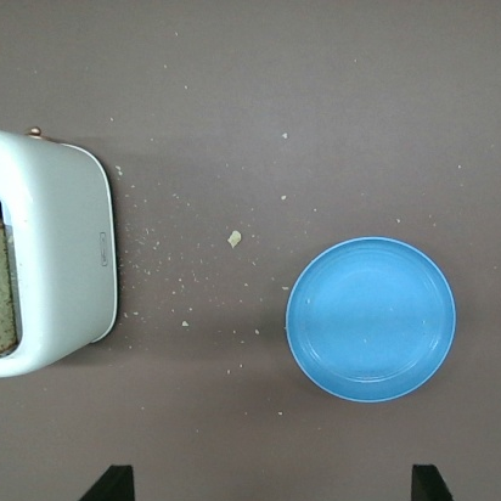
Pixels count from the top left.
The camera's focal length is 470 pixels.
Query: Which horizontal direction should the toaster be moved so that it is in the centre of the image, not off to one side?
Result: right
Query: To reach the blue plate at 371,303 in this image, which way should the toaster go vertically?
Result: down
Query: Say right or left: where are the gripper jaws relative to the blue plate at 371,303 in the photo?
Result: left
